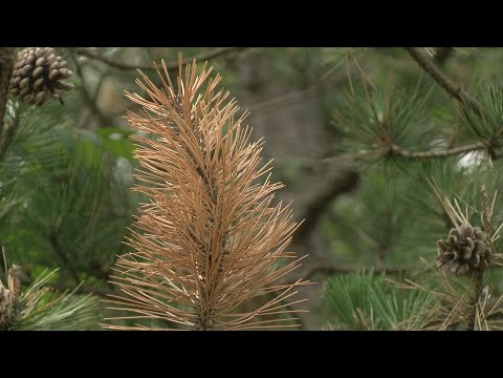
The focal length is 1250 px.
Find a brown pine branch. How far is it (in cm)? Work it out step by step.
Location: (202, 214)
Edges: (179, 59), (219, 328)
Span in pixels = √((219 - 179)² + (328 - 59)²) = 272 px
True span ≈ 26.0 cm
Depth = focal length × true span / span in pixels = 1250 × 26.0 / 272 = 119.5 cm
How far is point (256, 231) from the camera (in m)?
1.223
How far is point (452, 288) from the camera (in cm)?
157.0
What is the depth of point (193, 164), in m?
1.165
